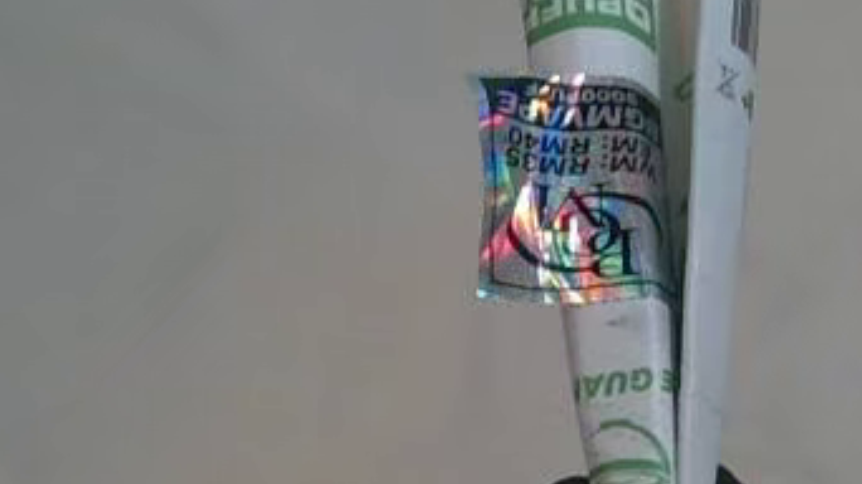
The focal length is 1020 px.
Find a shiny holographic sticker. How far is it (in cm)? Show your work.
Position in the image: (573, 160)
Opposite edges: (485, 191), (664, 187)
Apparent size = √((664 - 485)² + (191 - 187)²) = 179 px
True size ≈ 1.6 cm
Distance from the camera = focal length · true size / apparent size = 1020 · 1.6 / 179 = 9.1 cm
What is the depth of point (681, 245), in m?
0.090
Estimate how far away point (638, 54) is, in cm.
9.5
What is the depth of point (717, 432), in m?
0.083
